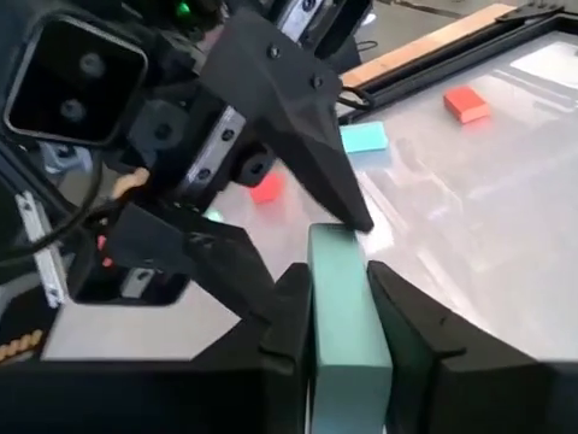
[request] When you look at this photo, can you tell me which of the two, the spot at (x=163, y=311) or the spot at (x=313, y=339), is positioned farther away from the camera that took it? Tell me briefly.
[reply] The spot at (x=163, y=311), I'd say.
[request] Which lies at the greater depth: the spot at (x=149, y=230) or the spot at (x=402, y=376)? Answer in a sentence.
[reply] It's the spot at (x=149, y=230).
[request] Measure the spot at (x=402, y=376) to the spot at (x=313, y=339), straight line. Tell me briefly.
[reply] Straight line: 1.9 cm.
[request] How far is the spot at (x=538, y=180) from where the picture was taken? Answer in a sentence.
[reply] Its depth is about 33.7 cm.
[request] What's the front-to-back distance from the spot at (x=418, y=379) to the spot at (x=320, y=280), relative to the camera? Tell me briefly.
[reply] Just about 3.1 cm.
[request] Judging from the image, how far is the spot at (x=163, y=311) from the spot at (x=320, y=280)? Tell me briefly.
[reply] Roughly 33.9 cm.
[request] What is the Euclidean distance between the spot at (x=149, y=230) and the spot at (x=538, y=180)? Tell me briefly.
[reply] Looks like 33.0 cm.
